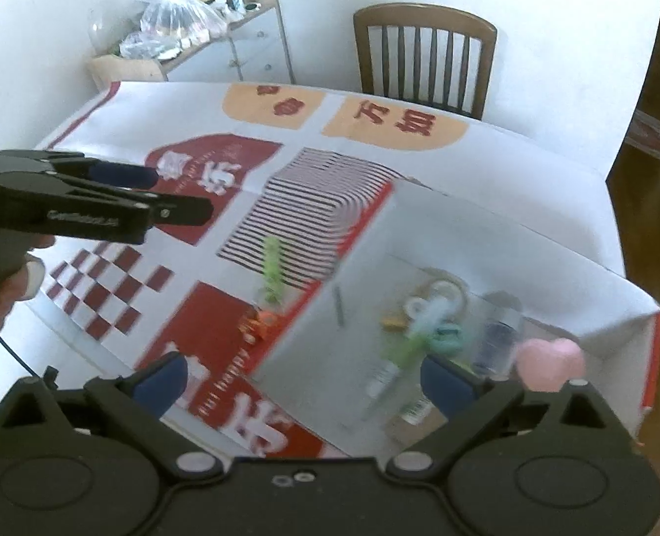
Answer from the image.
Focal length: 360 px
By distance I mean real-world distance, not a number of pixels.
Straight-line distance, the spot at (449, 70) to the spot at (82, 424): 129.7cm.
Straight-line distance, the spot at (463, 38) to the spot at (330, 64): 51.4cm.
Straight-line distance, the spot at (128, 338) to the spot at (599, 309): 48.7cm.
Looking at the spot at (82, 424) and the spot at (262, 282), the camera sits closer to the spot at (82, 424).
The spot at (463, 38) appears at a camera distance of 94.4cm.
